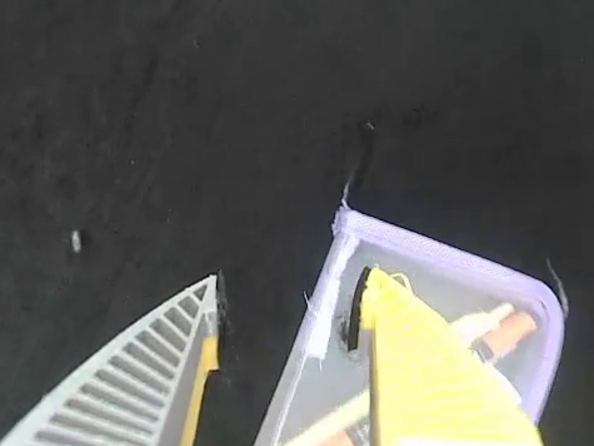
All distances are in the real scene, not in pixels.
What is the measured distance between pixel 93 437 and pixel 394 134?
0.578 feet

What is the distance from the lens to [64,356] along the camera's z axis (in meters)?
0.220

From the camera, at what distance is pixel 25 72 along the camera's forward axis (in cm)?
21.7

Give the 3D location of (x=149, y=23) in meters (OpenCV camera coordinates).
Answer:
(-0.058, -0.078, 0.220)

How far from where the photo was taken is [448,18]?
0.760 ft

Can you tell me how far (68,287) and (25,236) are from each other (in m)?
0.025

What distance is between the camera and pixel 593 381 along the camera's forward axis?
0.784ft

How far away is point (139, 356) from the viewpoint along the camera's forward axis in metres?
0.104

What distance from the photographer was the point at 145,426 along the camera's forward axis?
88 millimetres

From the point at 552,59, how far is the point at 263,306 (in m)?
0.159

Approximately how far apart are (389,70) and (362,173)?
0.044 meters

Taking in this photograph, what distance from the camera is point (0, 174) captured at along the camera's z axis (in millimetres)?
216

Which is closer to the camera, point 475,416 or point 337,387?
point 475,416

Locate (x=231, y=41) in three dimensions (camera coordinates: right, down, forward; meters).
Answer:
(-0.026, -0.072, 0.223)

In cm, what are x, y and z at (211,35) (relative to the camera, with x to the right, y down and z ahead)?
(-3.4, -7.4, 22.2)

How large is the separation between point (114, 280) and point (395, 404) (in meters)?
0.156

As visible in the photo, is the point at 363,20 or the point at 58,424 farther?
the point at 363,20

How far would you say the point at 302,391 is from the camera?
23.1cm

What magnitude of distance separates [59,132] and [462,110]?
16.1 cm

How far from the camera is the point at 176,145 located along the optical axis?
0.222 meters

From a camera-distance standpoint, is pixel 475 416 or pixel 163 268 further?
pixel 163 268
